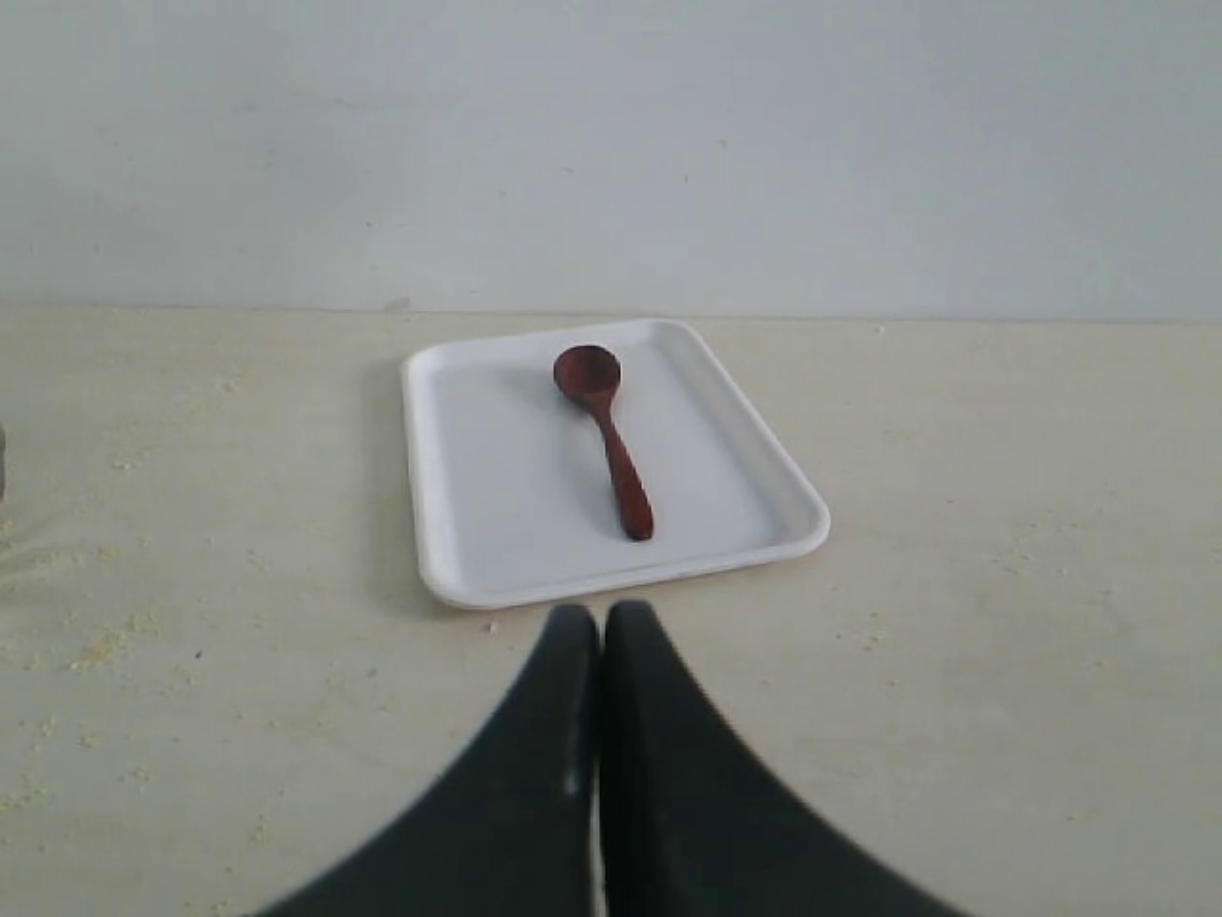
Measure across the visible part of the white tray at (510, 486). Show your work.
Real span ≈ 19.7 cm
Edge pixels: (412, 484), (769, 431)
Span in pixels = √((769 − 412)² + (484 − 431)²) = 361 px
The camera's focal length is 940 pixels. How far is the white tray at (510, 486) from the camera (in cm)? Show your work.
Distance = focal length × real span / span in pixels = 940 × 19.7 / 361 = 51.3 cm
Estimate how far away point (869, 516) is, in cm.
46.9
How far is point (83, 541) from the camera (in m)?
0.465
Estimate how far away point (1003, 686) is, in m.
0.374
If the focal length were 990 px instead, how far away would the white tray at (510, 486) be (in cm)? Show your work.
Distance = focal length × real span / span in pixels = 990 × 19.7 / 361 = 54.0 cm
